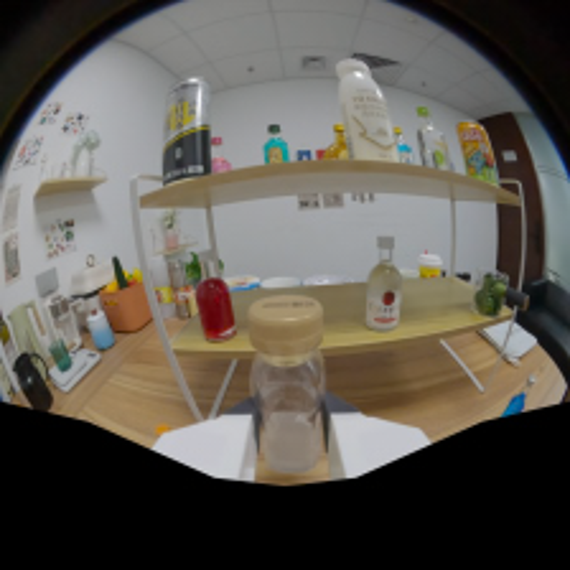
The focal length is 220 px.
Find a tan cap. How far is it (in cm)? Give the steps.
Position in the image: (281, 324)
Opposite edges: (250, 325), (321, 325)
Size in pixels = 321 − 250 = 71 px
Actual size ≈ 2.9 cm
Distance from the camera = focal length × actual size ÷ size in pixels = 220 × 2.9 ÷ 71 = 9.0 cm
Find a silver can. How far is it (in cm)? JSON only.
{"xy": [187, 153], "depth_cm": 17.0}
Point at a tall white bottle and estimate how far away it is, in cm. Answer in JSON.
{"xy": [370, 131], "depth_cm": 15.5}
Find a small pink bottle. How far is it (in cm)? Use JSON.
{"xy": [222, 161], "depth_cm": 28.1}
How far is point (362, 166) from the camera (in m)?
0.155
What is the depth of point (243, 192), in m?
0.244
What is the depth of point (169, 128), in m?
0.158
